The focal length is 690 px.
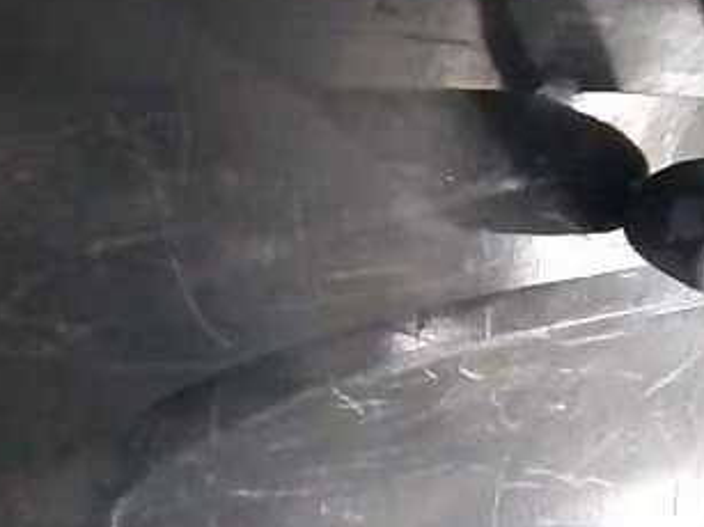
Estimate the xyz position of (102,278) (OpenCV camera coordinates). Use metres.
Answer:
(-0.034, 0.002, 0.104)

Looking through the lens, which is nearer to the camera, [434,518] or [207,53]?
[207,53]

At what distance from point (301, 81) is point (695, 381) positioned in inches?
3.82

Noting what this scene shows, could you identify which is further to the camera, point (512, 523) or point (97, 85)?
point (512, 523)

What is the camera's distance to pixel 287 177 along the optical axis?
0.107m

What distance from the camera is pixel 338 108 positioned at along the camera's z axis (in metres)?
0.105

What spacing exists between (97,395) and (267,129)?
0.150 feet

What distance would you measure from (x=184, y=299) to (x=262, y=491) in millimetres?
34

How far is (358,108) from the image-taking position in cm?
10.6

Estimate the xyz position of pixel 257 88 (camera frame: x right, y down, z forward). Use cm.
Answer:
(-1.3, -2.5, 10.1)

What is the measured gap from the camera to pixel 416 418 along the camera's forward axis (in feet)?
0.398

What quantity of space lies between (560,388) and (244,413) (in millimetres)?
56

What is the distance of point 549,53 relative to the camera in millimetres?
107

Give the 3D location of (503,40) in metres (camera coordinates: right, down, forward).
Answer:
(0.024, -0.035, 0.106)

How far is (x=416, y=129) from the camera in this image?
108mm

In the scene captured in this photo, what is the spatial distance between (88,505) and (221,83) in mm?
63

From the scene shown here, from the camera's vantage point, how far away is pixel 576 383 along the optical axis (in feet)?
0.407

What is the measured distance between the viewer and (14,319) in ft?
0.336

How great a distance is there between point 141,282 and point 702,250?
88mm

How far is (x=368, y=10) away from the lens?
0.101 meters
